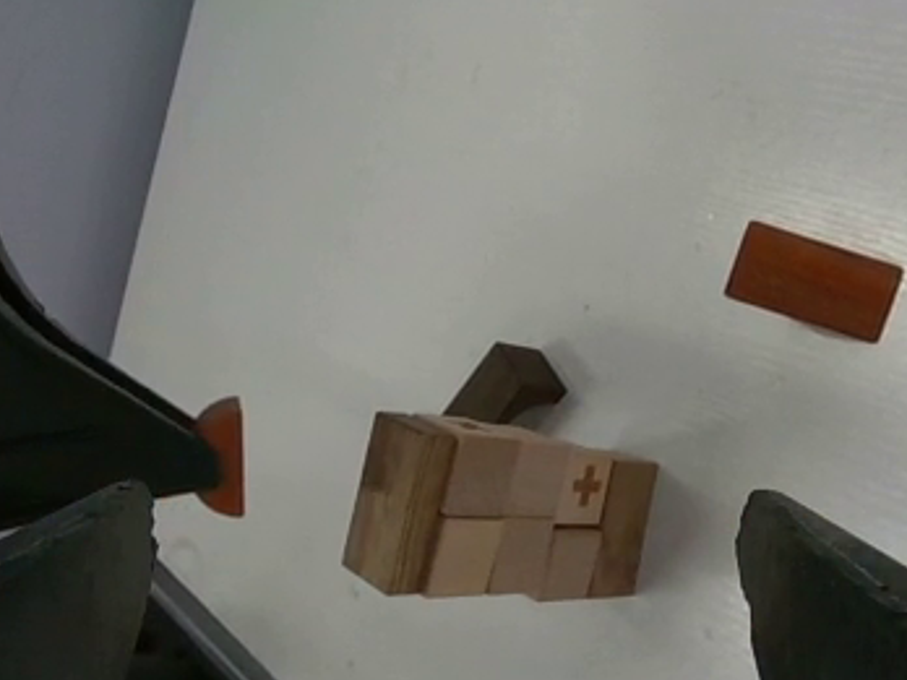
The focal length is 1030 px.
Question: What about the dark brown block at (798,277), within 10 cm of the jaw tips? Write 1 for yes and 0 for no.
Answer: 0

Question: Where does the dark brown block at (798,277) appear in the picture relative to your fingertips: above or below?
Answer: above

